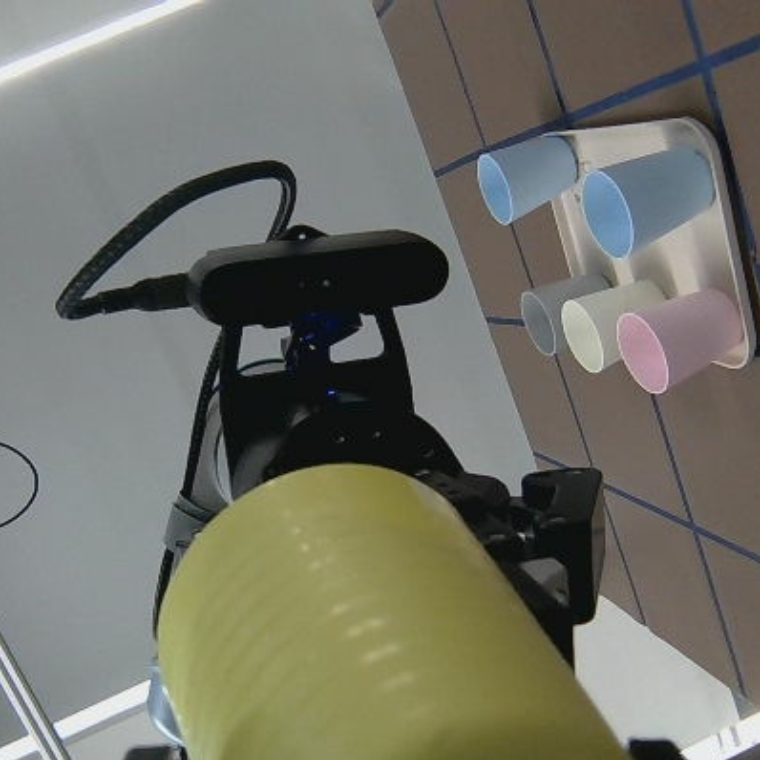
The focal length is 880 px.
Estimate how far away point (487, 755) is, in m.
0.12
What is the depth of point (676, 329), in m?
0.74
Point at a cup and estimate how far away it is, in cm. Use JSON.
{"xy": [638, 199], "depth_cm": 69.7}
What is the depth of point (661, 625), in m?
1.28
